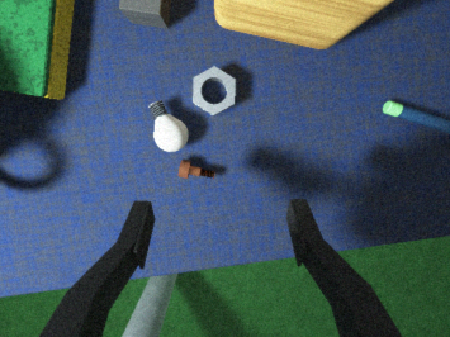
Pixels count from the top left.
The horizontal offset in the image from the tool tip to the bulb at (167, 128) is 39 millimeters left.
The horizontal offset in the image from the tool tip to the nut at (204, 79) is 12 millimeters left.
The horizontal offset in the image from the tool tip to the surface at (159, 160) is 53 millimeters left.
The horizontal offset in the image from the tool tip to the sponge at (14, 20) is 142 millimeters left.
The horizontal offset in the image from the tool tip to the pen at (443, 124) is 181 millimeters right.
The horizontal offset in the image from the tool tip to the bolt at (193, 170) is 23 millimeters left.
